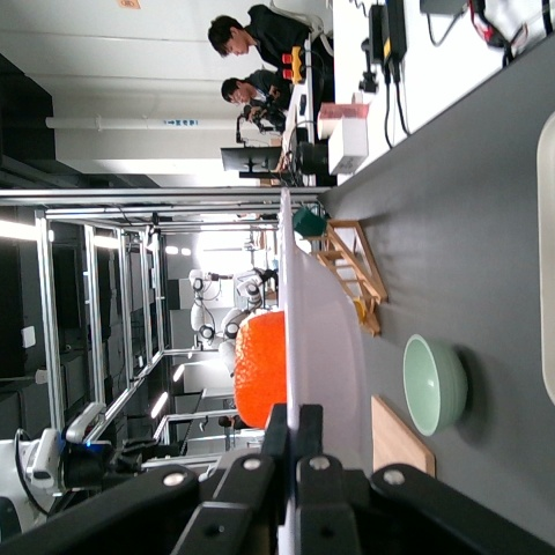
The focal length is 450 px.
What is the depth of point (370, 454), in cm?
18.6
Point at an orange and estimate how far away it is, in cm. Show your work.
Position in the image: (261, 340)
Endpoints: (260, 315), (260, 427)
Span in pixels = 427 − 315 = 112 px
Physical span ≈ 5.4 cm
Distance from the camera = focal length × physical span ÷ span in pixels = 450 × 5.4 ÷ 112 = 21.7 cm
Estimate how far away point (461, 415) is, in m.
0.623
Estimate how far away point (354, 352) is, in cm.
18.8
